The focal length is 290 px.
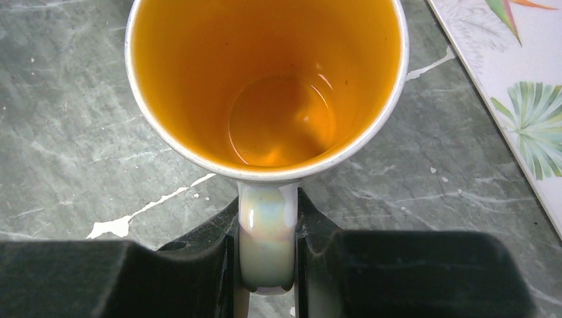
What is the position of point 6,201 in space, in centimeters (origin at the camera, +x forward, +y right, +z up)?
(22.5, -22.1, -3.4)

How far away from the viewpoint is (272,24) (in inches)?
5.24

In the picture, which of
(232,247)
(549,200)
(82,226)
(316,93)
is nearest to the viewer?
(232,247)

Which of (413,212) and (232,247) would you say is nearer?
(232,247)

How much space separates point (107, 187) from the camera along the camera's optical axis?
0.222 metres

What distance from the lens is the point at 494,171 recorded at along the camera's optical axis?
20.7 centimetres

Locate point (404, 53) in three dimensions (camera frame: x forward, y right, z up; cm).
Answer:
(8.8, 3.6, 3.2)

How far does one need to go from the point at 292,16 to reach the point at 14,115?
245mm

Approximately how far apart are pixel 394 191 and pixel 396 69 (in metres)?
0.139

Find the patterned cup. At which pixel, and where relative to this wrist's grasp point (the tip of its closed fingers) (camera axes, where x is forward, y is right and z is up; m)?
[265, 79], offset (0.024, -0.007, 0.066)

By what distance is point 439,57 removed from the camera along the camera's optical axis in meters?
0.213

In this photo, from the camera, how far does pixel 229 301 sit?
0.278 feet

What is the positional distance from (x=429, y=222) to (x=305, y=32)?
0.160 metres

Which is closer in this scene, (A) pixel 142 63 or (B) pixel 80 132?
(A) pixel 142 63

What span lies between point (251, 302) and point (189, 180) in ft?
0.334

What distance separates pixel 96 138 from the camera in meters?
0.224

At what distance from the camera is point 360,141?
8.4cm

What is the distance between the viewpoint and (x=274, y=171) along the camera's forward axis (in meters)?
0.082
